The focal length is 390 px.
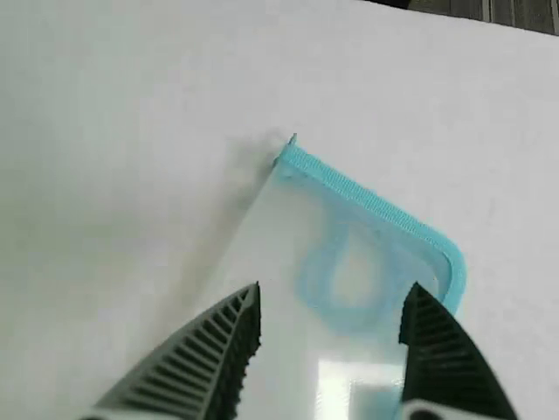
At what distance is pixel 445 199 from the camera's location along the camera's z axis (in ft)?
0.846

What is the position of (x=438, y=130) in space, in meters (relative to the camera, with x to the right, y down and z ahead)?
(0.109, -0.055, 0.271)

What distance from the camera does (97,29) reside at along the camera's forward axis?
267mm

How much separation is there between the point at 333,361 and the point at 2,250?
0.196 m

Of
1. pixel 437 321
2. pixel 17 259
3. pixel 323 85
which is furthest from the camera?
pixel 323 85

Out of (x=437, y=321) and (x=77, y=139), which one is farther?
(x=77, y=139)

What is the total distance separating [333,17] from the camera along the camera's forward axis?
28.8 cm

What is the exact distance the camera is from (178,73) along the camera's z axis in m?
0.264

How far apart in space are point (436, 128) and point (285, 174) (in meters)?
0.111

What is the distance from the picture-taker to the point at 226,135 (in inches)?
10.04

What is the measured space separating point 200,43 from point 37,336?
0.675ft

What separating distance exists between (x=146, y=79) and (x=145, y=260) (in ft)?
0.393

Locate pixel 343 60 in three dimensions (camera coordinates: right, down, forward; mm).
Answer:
(45, -106, 279)

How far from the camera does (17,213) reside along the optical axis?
0.750ft

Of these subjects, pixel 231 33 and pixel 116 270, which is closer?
pixel 116 270

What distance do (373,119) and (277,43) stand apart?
0.086 m

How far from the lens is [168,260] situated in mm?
230

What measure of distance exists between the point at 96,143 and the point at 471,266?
245 millimetres

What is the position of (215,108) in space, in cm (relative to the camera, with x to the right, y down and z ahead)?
(-4.3, -6.7, 25.9)

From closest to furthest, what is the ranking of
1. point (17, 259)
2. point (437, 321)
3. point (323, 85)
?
1. point (437, 321)
2. point (17, 259)
3. point (323, 85)

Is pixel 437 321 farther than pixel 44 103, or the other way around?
pixel 44 103

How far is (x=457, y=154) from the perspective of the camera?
268 millimetres

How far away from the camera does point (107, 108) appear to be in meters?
0.252
